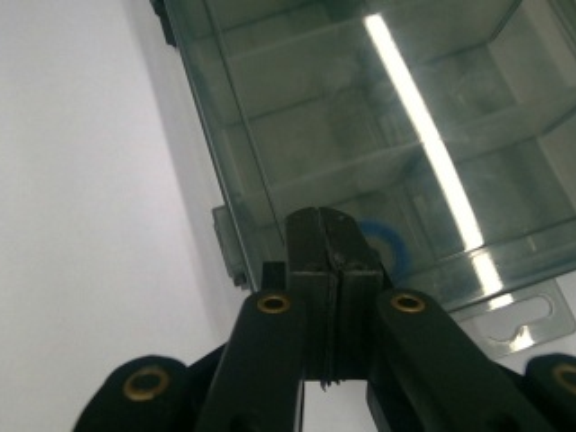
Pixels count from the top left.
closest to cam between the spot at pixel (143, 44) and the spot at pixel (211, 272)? The spot at pixel (211, 272)
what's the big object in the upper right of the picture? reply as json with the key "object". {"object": "clear plastic compartment box"}
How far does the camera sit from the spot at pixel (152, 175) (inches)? Around 6.6 inches
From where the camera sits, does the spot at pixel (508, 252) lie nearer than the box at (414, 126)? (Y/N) Y
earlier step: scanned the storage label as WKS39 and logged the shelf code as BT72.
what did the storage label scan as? the storage label scanned as WKS39.
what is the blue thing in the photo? it's a blue ring-shaped item seen through the clear plastic.
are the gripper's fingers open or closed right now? the gripper's fingers are closed, pressed together.
